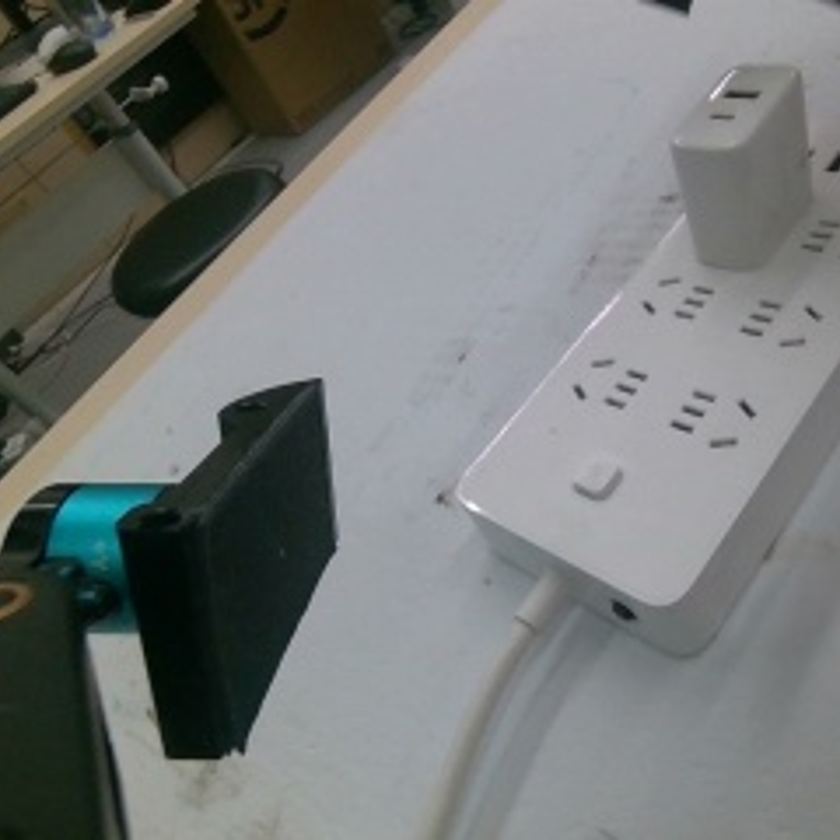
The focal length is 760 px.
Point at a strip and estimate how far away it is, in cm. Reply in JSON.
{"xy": [729, 383], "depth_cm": 23.2}
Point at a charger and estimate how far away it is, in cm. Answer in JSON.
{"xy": [740, 166], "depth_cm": 23.3}
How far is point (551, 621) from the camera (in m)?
0.234
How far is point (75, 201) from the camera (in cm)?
169.0
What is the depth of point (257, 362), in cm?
39.3
